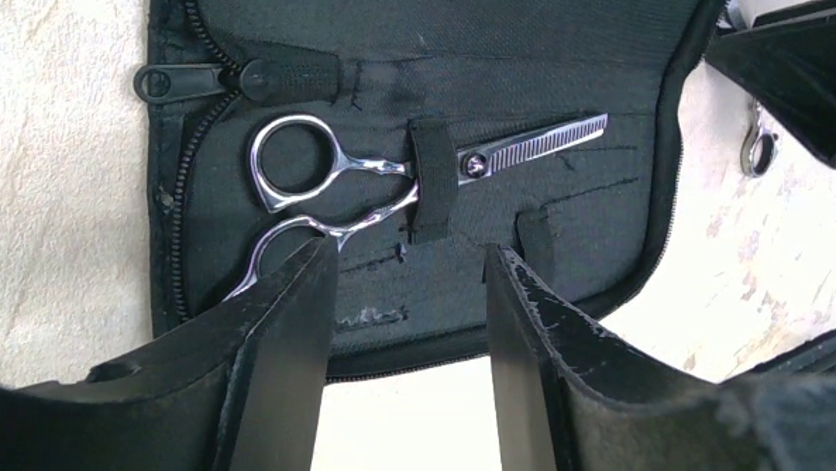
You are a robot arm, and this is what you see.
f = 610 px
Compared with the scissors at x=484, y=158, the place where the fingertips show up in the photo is lower.
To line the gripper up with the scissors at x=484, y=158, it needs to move 2.2 centimeters to the right.
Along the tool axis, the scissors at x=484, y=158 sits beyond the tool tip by 5.6 centimeters.
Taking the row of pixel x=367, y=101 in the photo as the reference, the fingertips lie below it.
